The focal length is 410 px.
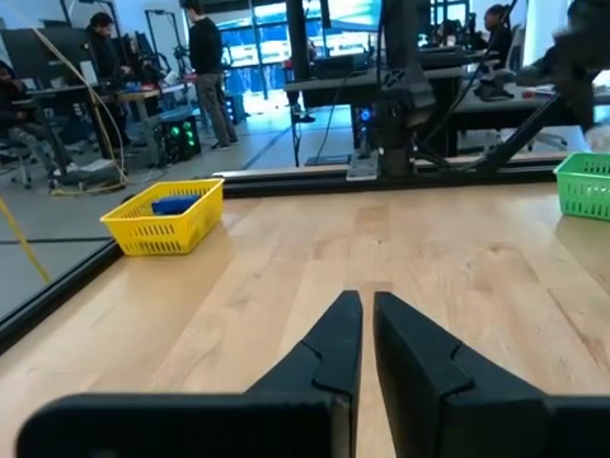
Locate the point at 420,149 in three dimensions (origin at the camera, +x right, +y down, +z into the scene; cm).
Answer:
(19.2, -13.2, 67.7)

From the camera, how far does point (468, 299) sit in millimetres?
366

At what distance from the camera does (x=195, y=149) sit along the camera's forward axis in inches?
165.63

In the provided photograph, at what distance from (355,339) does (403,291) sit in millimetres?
327

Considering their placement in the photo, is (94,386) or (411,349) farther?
(94,386)

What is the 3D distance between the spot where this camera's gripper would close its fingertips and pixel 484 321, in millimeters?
269

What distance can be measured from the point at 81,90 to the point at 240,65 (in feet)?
4.81

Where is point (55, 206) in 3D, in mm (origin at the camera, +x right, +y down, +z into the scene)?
(-2129, -189, 3612)

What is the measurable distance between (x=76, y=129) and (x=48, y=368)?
14.269 ft

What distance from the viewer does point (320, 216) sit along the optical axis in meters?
0.59

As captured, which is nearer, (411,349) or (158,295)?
(411,349)

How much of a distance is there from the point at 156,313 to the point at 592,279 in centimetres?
41.9

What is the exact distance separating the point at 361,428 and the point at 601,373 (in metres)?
0.17

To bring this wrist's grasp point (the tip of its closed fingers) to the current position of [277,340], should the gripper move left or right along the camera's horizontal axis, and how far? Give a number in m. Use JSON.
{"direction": "left", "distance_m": 0.038}

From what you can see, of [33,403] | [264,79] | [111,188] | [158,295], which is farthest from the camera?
[264,79]

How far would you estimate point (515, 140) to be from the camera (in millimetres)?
604

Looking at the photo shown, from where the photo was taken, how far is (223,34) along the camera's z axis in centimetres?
409.3

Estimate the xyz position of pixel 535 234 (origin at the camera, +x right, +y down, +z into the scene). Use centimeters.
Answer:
(26.8, 0.7, 46.3)

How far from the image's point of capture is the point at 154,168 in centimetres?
413.9

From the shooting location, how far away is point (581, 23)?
1.364 feet

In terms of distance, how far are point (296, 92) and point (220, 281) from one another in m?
0.80

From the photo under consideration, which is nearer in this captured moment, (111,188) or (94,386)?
(94,386)

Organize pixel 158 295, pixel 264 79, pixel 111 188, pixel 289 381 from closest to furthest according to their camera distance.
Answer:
pixel 289 381
pixel 158 295
pixel 111 188
pixel 264 79

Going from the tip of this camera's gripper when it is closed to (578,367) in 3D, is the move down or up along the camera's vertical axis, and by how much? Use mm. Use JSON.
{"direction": "down", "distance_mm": 77}

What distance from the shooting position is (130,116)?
4188 mm

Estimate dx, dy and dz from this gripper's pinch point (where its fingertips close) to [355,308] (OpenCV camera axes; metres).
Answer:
(-0.004, -0.003, -0.017)

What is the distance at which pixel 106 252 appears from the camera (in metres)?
0.53
